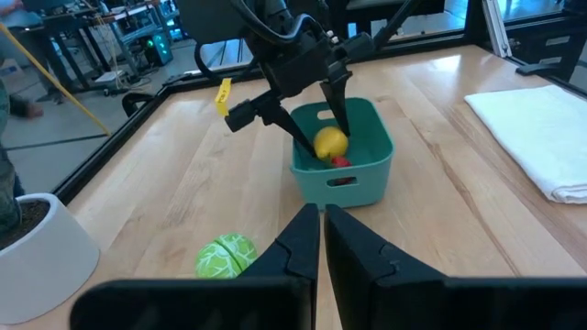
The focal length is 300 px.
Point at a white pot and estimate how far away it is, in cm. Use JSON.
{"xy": [38, 239], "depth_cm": 24.7}
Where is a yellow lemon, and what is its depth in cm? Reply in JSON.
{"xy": [331, 142], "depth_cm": 34.9}
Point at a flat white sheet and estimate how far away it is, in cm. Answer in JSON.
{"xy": [541, 128], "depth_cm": 35.2}
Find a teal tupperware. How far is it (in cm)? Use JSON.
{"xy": [360, 183], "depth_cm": 27.6}
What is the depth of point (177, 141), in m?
0.514
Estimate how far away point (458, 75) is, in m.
0.539
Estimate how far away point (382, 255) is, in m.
0.068
